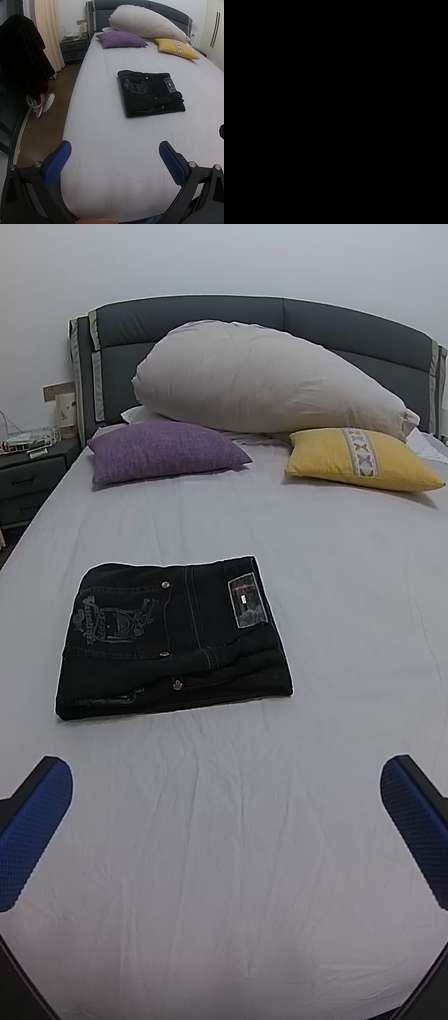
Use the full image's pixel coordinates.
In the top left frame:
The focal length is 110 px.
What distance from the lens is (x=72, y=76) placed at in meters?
1.362

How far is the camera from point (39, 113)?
95.9 centimetres

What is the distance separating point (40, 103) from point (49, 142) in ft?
1.476

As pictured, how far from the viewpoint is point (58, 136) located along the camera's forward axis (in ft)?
2.794

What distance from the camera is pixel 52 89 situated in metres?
1.209

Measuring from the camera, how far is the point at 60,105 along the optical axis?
1.049 m

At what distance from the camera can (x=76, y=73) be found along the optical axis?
140.9cm

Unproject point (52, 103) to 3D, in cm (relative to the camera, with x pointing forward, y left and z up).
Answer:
(107.2, 67.2, 10.1)

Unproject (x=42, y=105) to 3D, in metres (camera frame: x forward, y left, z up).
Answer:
(0.990, 0.764, 0.072)

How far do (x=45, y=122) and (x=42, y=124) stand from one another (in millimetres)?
39

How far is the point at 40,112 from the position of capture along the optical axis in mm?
969

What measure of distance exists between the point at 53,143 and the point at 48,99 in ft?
1.801

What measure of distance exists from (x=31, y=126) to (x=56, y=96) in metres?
0.467

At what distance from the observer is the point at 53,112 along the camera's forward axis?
999 mm
